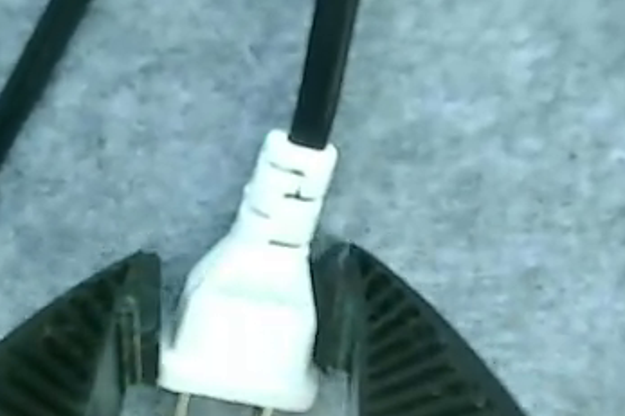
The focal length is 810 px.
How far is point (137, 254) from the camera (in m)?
0.12
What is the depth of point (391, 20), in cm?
10.6
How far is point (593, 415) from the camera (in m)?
0.13
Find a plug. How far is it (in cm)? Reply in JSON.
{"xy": [238, 339], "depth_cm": 11.1}
